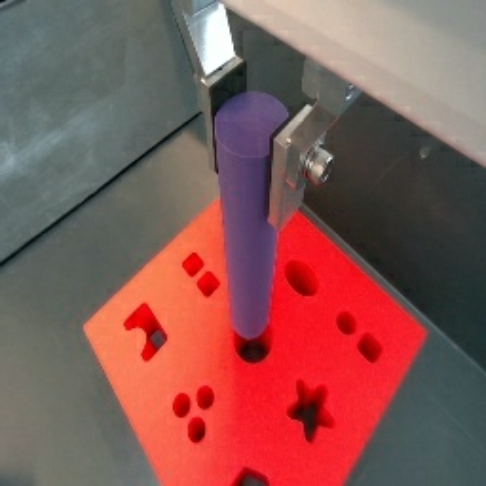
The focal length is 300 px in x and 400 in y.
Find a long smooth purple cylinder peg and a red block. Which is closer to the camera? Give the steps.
Long smooth purple cylinder peg: at (245, 128), depth ≈ 12.4 cm
Red block: at (340, 348), depth ≈ 26.2 cm
Depths: 12.4 < 26.2
Answer: long smooth purple cylinder peg
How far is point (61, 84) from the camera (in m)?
0.405
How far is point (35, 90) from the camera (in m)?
0.391
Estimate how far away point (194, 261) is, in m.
0.317
